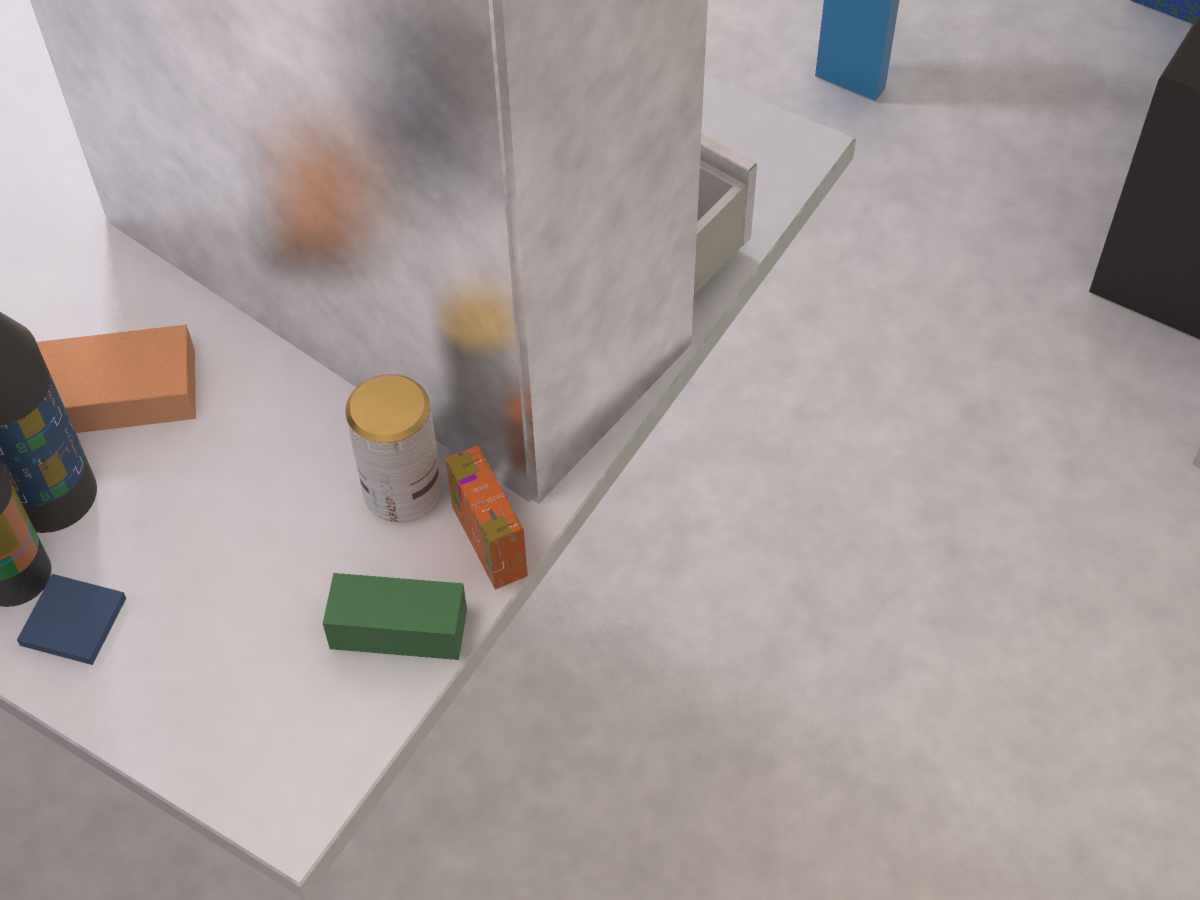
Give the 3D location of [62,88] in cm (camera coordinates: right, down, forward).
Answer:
(-45.8, -30.8, 153.5)

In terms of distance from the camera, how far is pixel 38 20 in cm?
147.4

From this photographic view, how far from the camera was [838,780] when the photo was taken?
217.5cm

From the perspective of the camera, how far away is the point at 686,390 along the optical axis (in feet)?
8.24

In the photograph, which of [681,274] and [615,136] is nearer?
[615,136]

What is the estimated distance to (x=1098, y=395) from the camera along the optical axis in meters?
2.50

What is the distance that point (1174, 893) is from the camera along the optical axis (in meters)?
2.09

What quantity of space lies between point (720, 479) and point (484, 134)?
1.32 meters

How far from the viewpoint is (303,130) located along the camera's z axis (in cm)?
130.8

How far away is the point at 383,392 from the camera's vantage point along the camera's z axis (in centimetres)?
140.7

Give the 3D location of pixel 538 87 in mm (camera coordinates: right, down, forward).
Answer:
(-39, -229, 1137)

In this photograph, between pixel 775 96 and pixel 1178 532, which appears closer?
pixel 1178 532

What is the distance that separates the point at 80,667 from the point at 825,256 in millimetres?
1513

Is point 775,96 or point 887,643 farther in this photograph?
point 775,96

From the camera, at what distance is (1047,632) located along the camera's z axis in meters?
2.29

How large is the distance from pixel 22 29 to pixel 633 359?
2.562ft

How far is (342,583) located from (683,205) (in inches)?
15.68

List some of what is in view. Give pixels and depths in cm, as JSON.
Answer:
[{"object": "box", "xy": [124, 377], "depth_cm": 152.5}, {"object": "block", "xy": [395, 616], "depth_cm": 138.6}]
